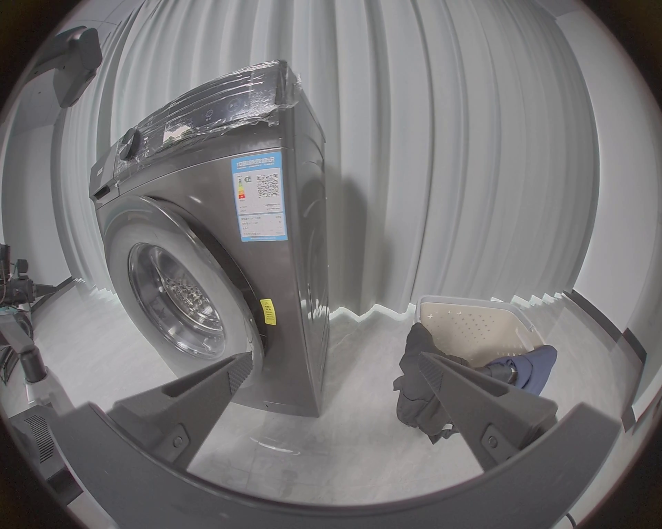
Between the basket @ (475,327) and the black clothes @ (418,386), the nearer to the camera turns out to be the black clothes.
The camera's distance to the machine @ (214,234) comes out to 23.2 cm.
Pixel (258,267) has a depth from the camera of 24.7 cm.
The actual distance between pixel (469,352) and the basket @ (475,327) is close to 13.1 cm.
The machine @ (214,234) lies at a distance from pixel (240,143) of about 13.1 cm.
From the viewpoint of this photo, pixel (420,405) is 32.1 cm away.
From the lens, pixel (465,293) is about 87.5 cm away.
